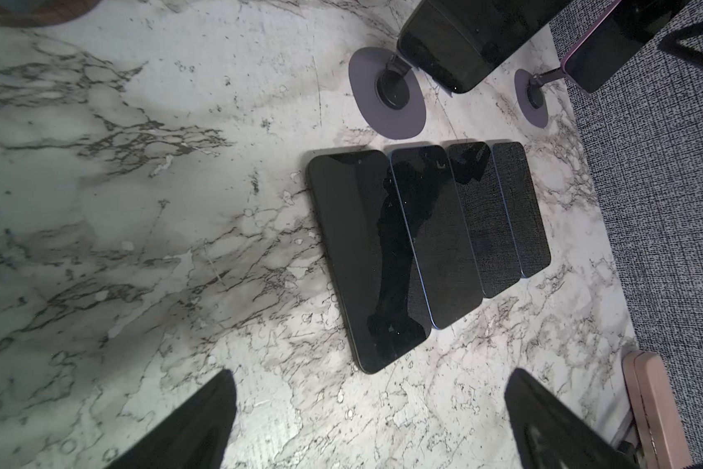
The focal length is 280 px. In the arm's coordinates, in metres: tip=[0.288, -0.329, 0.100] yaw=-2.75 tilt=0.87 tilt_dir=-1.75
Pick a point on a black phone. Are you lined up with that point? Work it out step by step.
Black phone: at (640, 11)
Spot straight below the gripper: (286, 348)
Offset right in the picture ≈ 0.321 m
Offset up in the picture ≈ 0.306 m
Picture right, in the arm's axes = (cos(yaw), sin(yaw)) = (cos(-2.75), sin(-2.75)) = (-0.924, -0.382)
Picture up, in the arm's axes = (-sin(yaw), cos(yaw)) = (0.382, -0.924)
Move = offset right · picture right + offset up · picture up = 0.321 · (-0.924, -0.382) + 0.306 · (0.382, -0.924) = (-0.180, -0.405) m
Target = tip + move = (0.288, -0.329) + (-0.180, -0.405) = (0.108, -0.734) m
Length of the move = √((-0.180)² + (-0.405)²) = 0.443 m
Lined up (within 0.02 m)? 0.443 ≥ 0.02, so no
